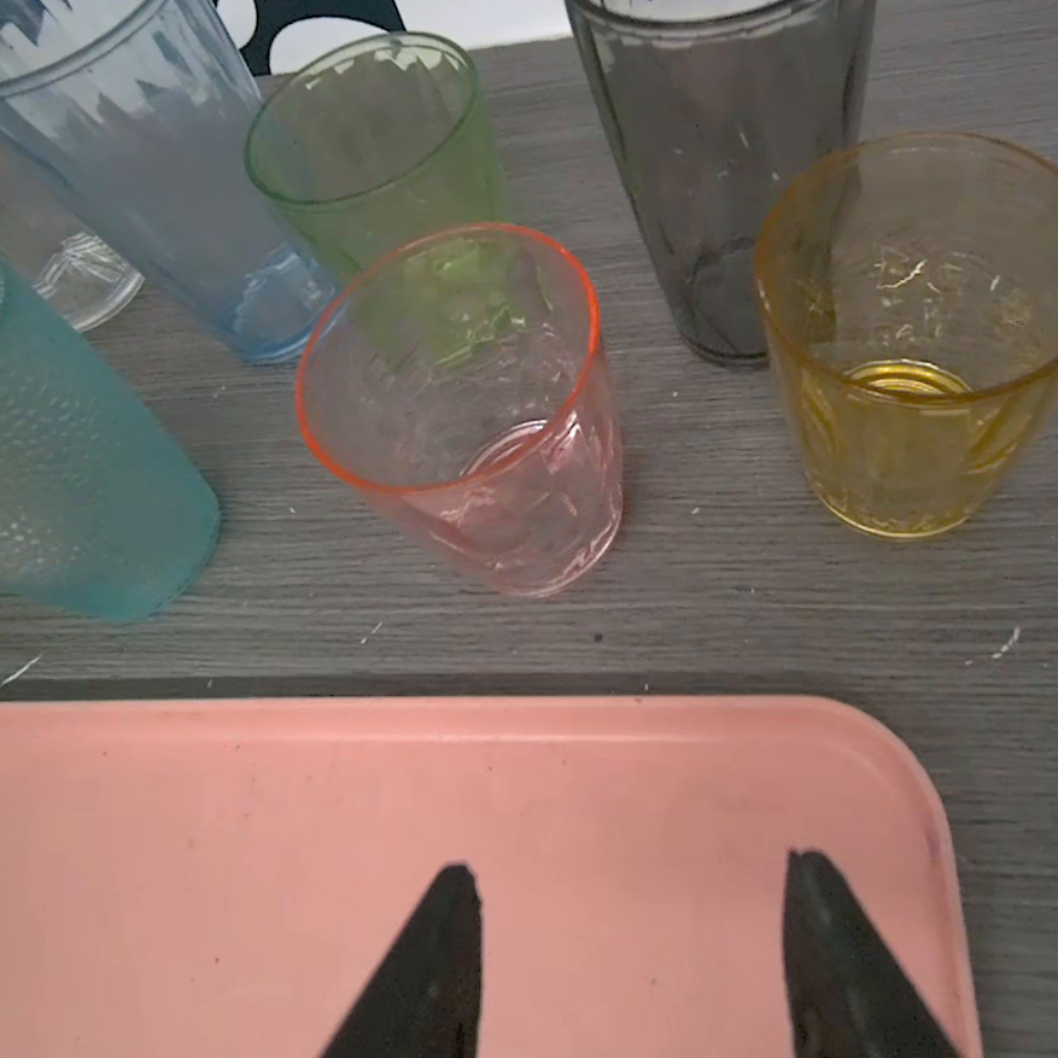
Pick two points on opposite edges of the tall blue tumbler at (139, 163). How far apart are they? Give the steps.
Physical size ≈ 7.3 cm
Edge pixels: (86, 222), (239, 56)
Size in pixels = √((239 - 86)² + (222 - 56)²) = 226 px
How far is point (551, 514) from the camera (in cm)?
22.4
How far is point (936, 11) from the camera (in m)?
0.391
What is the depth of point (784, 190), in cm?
22.9
